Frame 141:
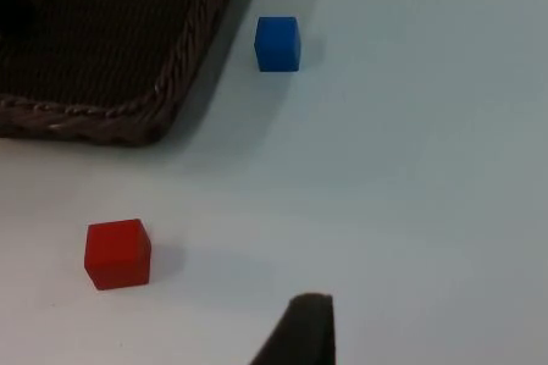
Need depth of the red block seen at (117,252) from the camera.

about 41.9 centimeters

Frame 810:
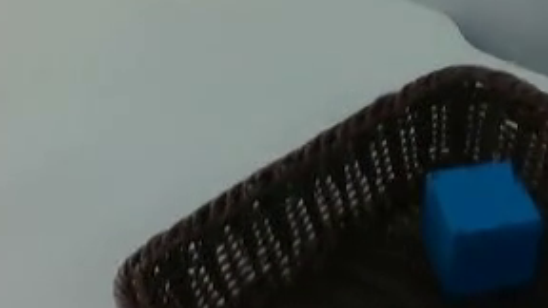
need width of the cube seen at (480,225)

about 6.8 centimeters

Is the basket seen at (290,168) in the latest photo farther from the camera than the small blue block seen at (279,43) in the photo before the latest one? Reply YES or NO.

YES

